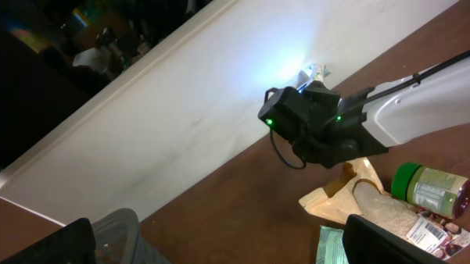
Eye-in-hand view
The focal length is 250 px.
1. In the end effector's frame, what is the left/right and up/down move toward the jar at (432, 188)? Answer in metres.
Aligning the claw with the jar at (432, 188) in the gripper's frame takes 0.316 m to the right and 0.156 m down.
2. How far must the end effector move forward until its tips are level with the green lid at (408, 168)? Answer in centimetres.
Estimated 28.1 cm.
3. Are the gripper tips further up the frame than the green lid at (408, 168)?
No.
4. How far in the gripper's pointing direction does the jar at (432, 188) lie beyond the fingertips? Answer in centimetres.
Roughly 23.5 cm.
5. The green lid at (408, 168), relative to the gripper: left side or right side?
Pretty sure it's right.
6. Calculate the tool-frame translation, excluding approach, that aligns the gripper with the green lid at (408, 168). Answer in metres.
It's 0.309 m to the right and 0.149 m down.
